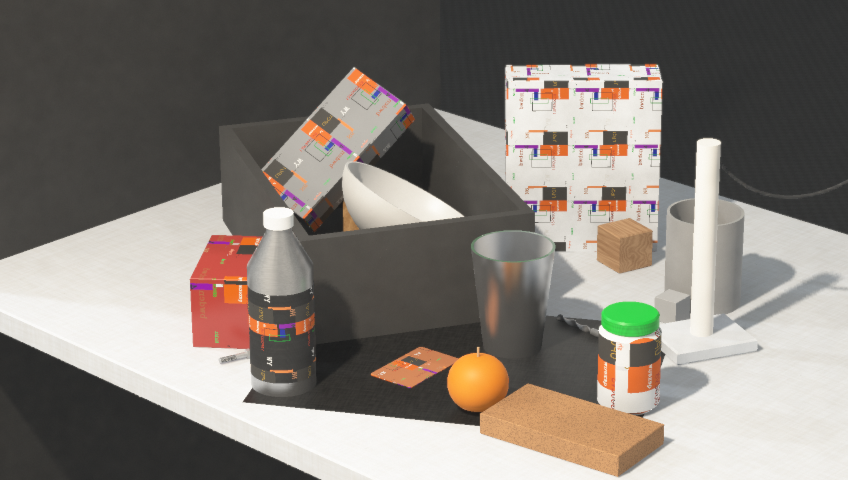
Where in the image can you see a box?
[334, 143]

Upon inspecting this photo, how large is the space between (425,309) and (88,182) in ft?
1.642

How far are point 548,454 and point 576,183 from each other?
524mm

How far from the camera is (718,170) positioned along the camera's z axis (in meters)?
2.495

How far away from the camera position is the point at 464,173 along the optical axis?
110.05 inches

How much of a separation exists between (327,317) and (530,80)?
381mm

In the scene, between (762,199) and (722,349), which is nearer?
(722,349)

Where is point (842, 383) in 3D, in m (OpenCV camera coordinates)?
(0.428, 0.147, 2.488)

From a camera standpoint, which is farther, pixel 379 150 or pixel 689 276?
pixel 379 150

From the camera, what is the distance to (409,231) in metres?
2.571

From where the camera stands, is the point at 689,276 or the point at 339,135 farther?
the point at 339,135

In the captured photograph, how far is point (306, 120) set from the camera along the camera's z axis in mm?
2824

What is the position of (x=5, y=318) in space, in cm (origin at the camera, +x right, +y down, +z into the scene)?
(-46.0, 8.6, 267.5)

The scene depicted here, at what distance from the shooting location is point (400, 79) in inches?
127.17

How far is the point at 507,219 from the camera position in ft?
8.533

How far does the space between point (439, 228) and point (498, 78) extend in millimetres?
3027

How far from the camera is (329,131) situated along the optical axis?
110.59 inches

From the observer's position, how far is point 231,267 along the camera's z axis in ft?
8.458

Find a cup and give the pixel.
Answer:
(512, 290)
